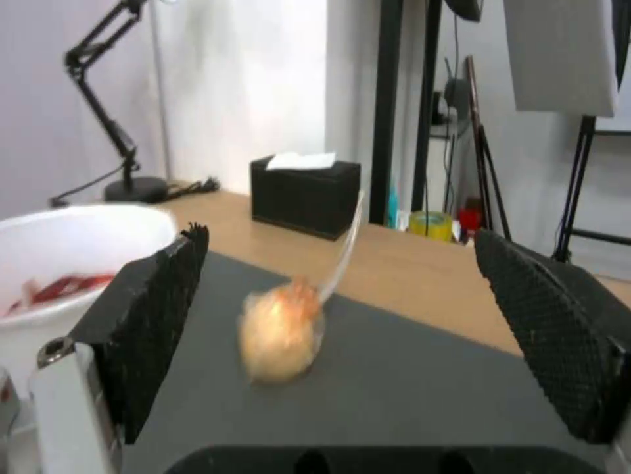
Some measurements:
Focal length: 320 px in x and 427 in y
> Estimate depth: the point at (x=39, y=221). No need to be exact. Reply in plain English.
The camera is 39 centimetres from the point at (x=39, y=221).
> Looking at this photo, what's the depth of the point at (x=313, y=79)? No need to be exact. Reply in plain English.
71 centimetres from the camera.
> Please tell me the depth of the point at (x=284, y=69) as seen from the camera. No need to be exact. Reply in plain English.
Somewhere near 74 centimetres.
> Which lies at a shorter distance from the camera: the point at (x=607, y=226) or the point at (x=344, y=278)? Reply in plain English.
Pretty sure it's the point at (x=344, y=278).
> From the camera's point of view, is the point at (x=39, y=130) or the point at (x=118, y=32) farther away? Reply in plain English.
Probably the point at (x=39, y=130).
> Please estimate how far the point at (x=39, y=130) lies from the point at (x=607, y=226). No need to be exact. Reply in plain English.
Close to 333 centimetres.
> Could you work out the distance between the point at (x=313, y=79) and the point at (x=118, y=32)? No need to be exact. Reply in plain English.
Just about 45 centimetres.
